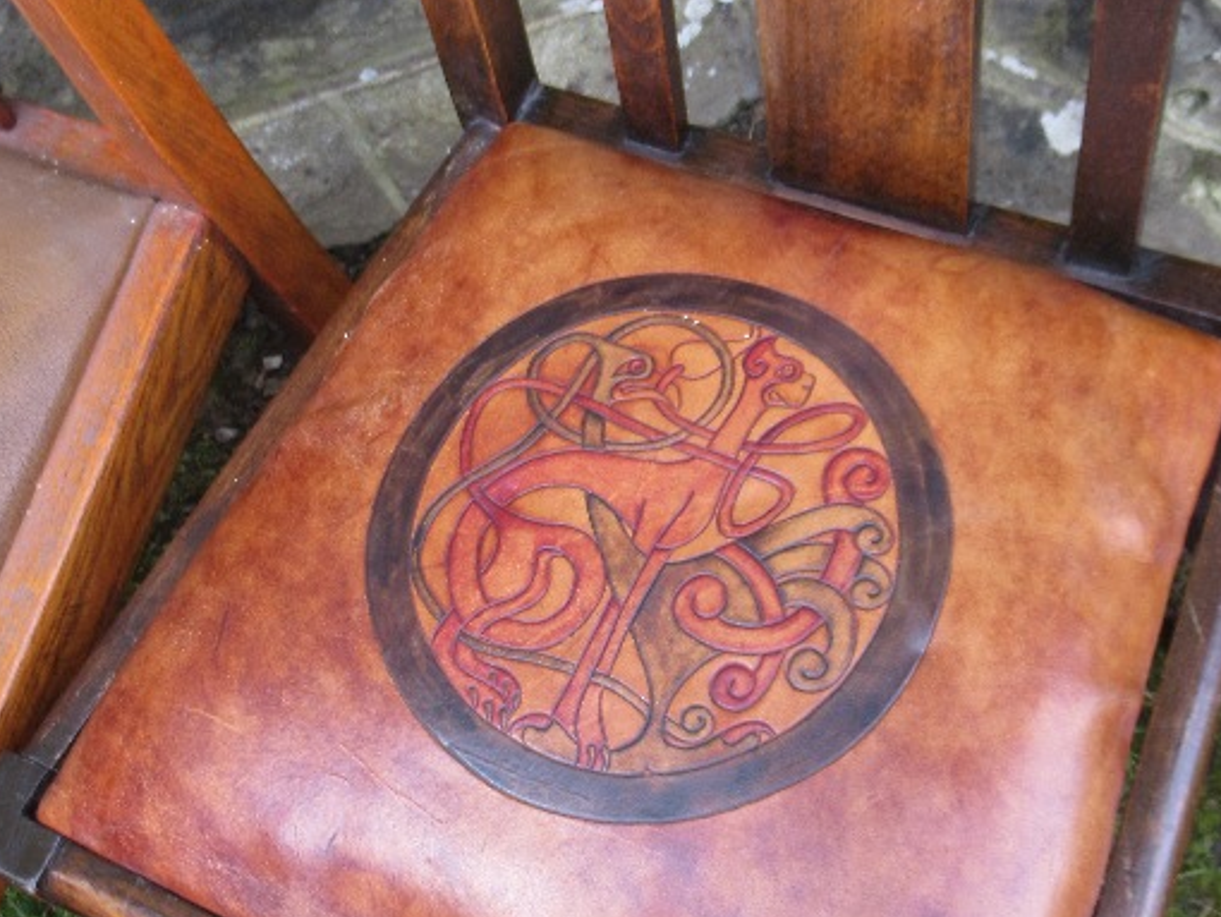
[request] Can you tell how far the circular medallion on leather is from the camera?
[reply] around 815 millimetres
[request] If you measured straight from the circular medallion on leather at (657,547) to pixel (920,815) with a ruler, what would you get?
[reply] around 144 millimetres
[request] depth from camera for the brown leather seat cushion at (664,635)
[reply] around 804 millimetres
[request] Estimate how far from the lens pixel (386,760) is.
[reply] around 814 millimetres
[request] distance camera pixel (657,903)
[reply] around 782 millimetres
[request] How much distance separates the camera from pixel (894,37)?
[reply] around 784 millimetres
